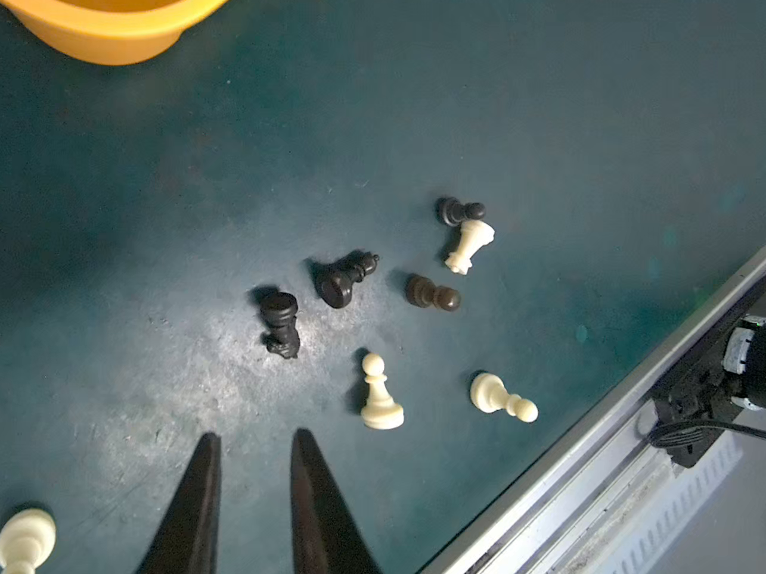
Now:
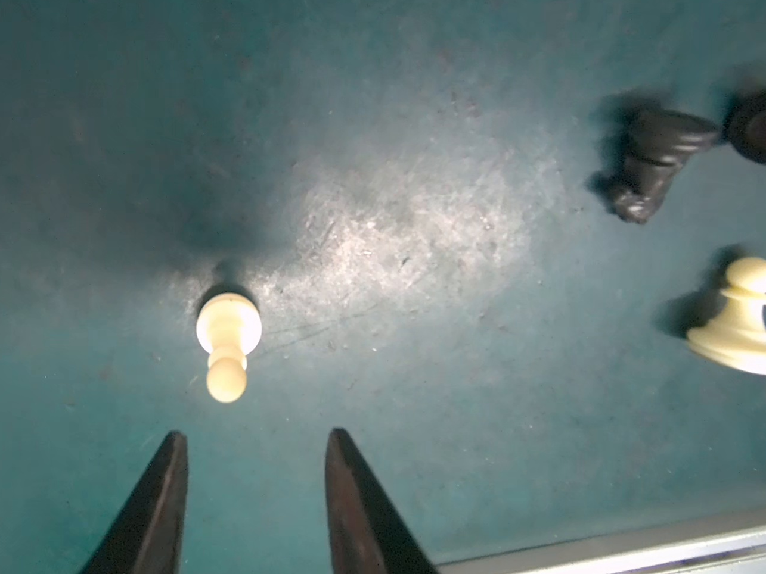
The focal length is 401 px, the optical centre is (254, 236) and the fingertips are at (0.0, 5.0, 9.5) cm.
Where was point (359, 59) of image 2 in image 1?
[80, 317]
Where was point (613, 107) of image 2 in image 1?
[253, 296]
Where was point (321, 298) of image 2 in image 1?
[102, 485]
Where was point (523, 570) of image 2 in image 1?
out of view
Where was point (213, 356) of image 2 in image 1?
out of view
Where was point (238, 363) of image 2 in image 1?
out of view
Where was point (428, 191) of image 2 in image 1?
[157, 380]
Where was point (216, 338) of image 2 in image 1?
[8, 557]
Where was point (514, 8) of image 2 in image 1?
[169, 264]
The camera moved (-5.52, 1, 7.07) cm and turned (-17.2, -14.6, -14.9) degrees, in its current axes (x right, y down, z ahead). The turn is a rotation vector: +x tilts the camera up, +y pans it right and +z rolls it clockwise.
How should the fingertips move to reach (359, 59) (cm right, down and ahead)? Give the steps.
In image 1: (80, 317)
Lens distortion: small
With the camera's turn undone = (80, 317) rotated by (17.2, 14.6, 14.9) degrees = (193, 163)
Shift in x = 193 − 359 = -166 px
Pixels from centre = 193 − 254 = -61 px
Depth = (focal length × move right − pixels from centre × move ahead) ÷ shift = (401 × (-5.52) − (-61) × 7.07) ÷ (-166) = (-2213.52 − (-431.27)) ÷ (-166) = -1782.25 ÷ (-166) = 10.7 cm
Right of the camera ≈ 2.8 cm
Down from the camera ≈ -4.4 cm
From the fingertips = (right, down, depth) − fingertips = (2.8, -4.4, 10.7) − (0.0, 5.0, 9.5) = (2.8, -9.4, 1.2) cm
If I closed now, would that point be between the fingertips? no
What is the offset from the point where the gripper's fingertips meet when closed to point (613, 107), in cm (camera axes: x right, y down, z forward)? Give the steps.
In image 1: (253, 296)
Lens distortion: small
With the camera's turn undone = (253, 296) rotated by (17.2, 14.6, 14.9) degrees = (357, 187)
Shift in x = 357 − 613 = -256 px
Pixels from centre = 357 − 254 = 103 px
Depth = (focal length × move right − pixels from centre × move ahead) ÷ shift = (401 × (-5.52) − 103 × 7.07) ÷ (-256) = (-2213.52 − 728.21) ÷ (-256) = -2941.73 ÷ (-256) = 11.5 cm
Right of the camera ≈ 10.3 cm
Down from the camera ≈ -3.5 cm
From the fingertips = (right, down, depth) − fingertips = (10.3, -3.5, 11.5) − (0.0, 5.0, 9.5) = (10.3, -8.5, 2.0) cm
If I closed now, would that point be between the fingertips? no
